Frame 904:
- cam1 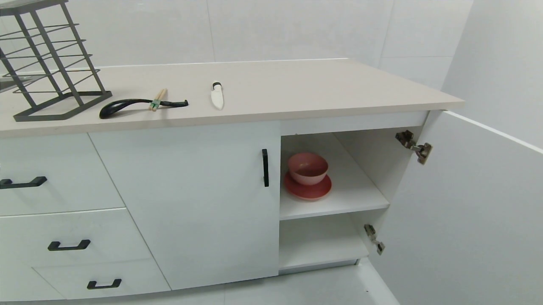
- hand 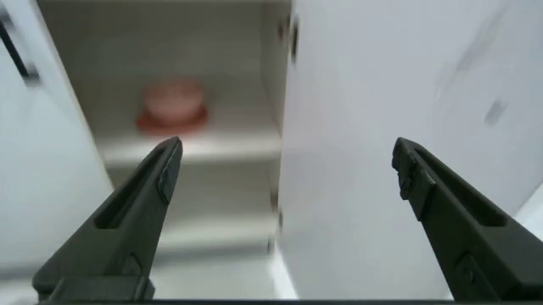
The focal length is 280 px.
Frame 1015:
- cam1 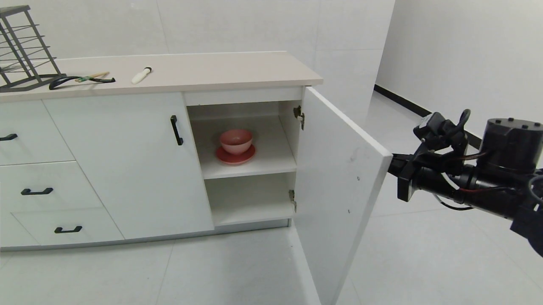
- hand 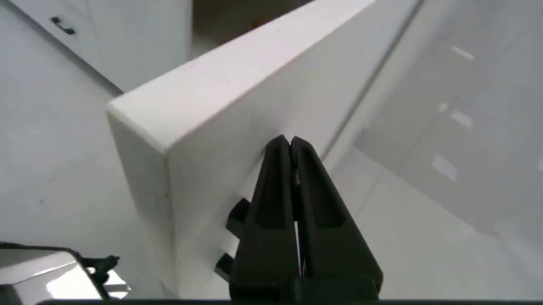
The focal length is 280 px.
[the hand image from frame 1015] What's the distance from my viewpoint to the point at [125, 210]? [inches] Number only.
31.4
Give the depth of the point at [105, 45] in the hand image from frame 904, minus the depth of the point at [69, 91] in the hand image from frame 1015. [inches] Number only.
-7.4
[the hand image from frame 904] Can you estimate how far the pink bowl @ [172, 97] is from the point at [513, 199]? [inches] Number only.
22.9
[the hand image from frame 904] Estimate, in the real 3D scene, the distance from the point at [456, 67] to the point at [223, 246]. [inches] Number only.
30.2
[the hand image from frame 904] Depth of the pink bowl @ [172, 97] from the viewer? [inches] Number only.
23.6
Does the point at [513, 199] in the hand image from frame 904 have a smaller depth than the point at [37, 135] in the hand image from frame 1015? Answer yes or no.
yes
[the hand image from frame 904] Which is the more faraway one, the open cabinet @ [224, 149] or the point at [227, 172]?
point at [227, 172]
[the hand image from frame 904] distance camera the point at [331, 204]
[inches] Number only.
16.4
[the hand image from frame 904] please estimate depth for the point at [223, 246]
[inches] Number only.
32.6
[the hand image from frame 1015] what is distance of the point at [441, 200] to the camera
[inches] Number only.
43.9
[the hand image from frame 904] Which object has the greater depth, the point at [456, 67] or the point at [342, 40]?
point at [342, 40]
